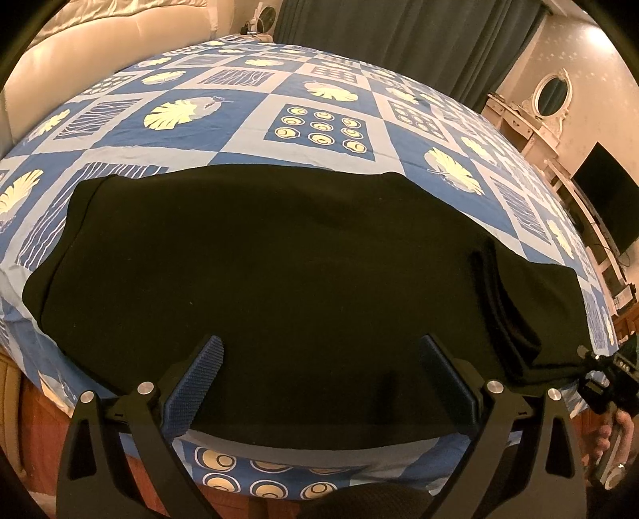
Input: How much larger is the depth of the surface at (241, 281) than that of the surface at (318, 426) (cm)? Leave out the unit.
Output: 3.3
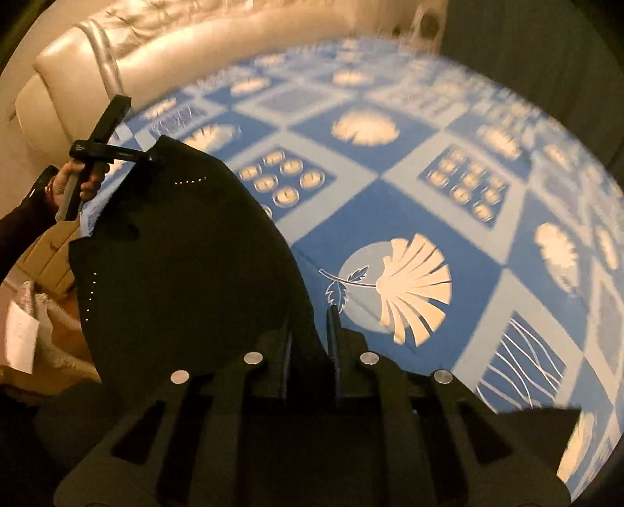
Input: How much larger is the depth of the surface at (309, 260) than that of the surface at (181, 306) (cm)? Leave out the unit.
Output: 5.7
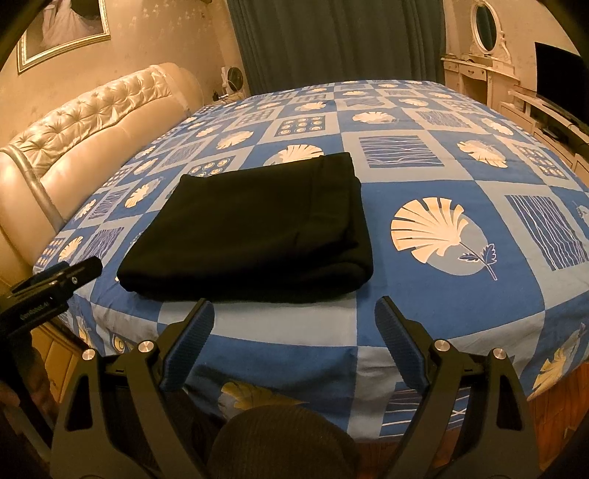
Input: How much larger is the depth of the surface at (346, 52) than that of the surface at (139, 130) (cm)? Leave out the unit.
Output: 101.5
